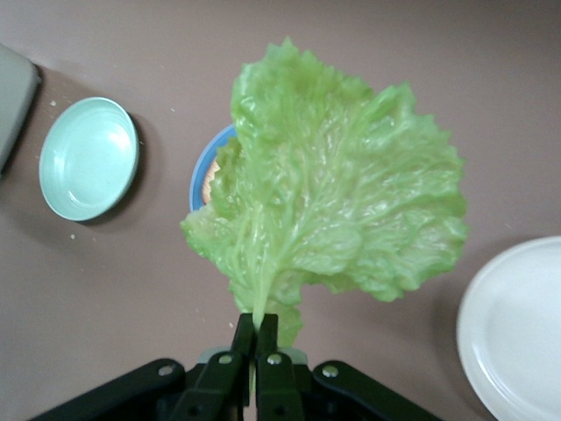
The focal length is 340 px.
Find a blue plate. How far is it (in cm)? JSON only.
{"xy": [202, 171], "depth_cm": 45.2}
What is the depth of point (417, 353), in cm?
36.1
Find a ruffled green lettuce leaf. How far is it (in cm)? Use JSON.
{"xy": [333, 211], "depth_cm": 13.1}
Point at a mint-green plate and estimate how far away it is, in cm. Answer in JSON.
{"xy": [88, 158], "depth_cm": 54.3}
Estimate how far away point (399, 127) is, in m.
0.126
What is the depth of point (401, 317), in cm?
37.1
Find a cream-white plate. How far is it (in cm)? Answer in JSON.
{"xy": [517, 325], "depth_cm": 33.2}
